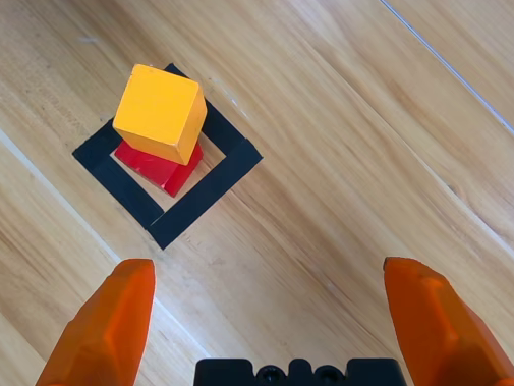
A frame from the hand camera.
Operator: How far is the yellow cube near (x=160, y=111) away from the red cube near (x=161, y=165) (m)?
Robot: It comes to 0.045 m.
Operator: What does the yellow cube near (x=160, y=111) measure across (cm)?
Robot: It measures about 5.2 cm.
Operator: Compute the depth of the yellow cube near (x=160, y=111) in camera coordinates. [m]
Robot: The camera is 0.221 m from the yellow cube near (x=160, y=111).
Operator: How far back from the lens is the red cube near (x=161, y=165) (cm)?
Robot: The depth is 26.0 cm.
